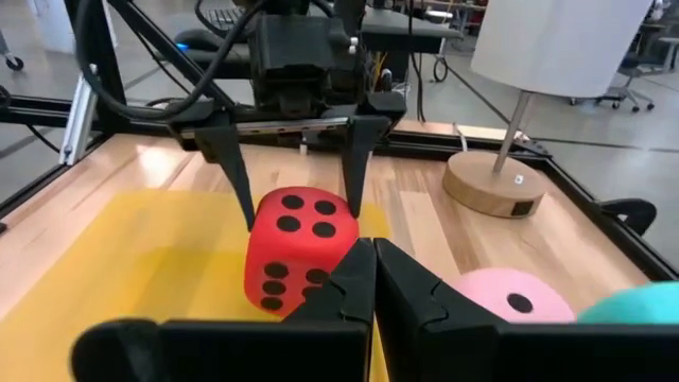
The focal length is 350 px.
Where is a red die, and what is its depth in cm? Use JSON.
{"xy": [305, 229], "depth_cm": 24.2}
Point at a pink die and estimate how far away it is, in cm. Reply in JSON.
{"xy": [507, 291], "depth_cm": 24.5}
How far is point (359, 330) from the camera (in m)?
0.035
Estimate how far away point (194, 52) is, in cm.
77.4
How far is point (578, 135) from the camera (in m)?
3.106
